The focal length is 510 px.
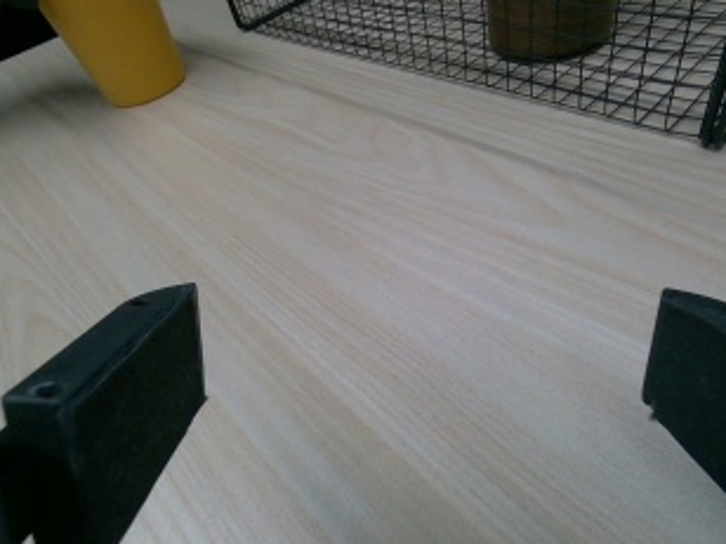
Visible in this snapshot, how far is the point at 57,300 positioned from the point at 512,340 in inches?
7.62

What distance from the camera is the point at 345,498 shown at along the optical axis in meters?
0.137

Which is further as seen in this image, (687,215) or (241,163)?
(241,163)

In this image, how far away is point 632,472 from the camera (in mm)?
125

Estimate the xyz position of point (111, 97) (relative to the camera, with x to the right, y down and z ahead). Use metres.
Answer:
(-0.177, -0.123, 0.361)

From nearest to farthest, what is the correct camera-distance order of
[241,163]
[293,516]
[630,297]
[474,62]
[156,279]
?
[293,516] → [630,297] → [156,279] → [241,163] → [474,62]

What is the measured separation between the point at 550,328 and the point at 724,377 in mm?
83

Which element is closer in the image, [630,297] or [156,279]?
[630,297]

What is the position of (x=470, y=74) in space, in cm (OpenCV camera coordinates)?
(6.1, -11.2, 28.8)

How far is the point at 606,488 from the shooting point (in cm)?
12.4

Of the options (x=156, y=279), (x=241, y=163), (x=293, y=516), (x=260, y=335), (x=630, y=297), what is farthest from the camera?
(x=241, y=163)

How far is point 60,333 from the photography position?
21.0cm

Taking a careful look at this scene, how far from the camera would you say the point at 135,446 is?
7.0cm

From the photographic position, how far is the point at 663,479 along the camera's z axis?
0.122 meters

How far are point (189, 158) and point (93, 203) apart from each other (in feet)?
0.187

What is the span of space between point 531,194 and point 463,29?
14.9cm

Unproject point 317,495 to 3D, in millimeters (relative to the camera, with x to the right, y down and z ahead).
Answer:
(-12, 61, 139)

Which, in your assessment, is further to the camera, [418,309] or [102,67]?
[102,67]

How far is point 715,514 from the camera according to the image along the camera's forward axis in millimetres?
115

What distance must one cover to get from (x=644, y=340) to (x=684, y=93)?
0.146 metres

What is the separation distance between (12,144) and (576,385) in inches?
15.78

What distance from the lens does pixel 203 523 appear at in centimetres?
14.1

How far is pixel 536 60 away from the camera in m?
0.277
